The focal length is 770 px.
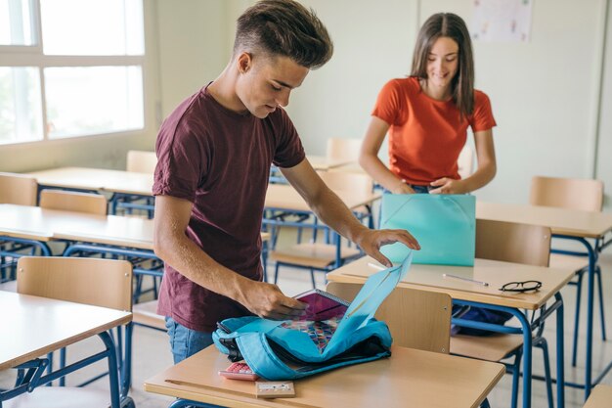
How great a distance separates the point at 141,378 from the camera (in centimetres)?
354

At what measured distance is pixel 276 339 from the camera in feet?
5.42

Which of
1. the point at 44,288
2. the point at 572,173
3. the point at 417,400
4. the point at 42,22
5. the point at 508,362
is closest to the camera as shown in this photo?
the point at 417,400

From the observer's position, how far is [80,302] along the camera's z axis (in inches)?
97.2

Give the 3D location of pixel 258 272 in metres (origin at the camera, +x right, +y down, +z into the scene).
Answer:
(-0.11, 0.16, 1.86)

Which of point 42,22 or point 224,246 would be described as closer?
point 224,246

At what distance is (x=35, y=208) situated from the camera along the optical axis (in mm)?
3934

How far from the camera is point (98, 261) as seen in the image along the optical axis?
8.02 feet

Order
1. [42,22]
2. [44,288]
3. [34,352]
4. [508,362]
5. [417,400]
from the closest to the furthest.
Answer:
[417,400]
[34,352]
[44,288]
[508,362]
[42,22]

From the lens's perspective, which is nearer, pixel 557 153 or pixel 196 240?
pixel 196 240

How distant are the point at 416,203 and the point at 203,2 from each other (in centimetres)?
439

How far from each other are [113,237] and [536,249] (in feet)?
5.85

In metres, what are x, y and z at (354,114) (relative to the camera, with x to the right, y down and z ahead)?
(0.41, -0.76, 6.62)

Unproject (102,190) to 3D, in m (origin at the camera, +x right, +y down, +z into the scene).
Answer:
(-1.21, -0.08, 4.58)

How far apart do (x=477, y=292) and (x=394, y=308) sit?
1.30 ft

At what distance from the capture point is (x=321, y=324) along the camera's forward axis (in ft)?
6.04

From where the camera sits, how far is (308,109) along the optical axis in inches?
268

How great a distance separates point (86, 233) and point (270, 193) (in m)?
1.31

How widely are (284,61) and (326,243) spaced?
3382 mm

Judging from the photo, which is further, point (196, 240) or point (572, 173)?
point (572, 173)

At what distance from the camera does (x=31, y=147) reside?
4.99m

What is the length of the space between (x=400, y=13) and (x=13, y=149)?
3.22m

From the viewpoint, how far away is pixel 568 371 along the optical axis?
3.70 m
